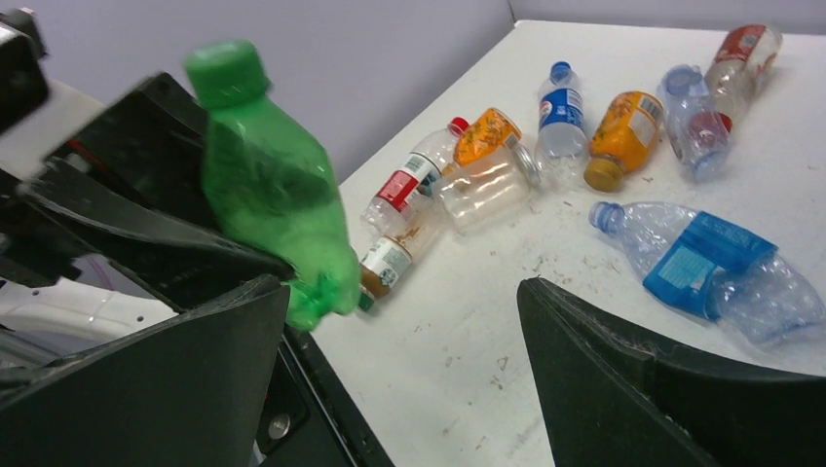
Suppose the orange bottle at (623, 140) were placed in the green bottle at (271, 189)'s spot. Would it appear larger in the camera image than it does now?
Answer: Yes
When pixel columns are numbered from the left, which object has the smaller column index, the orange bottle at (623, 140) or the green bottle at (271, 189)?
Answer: The green bottle
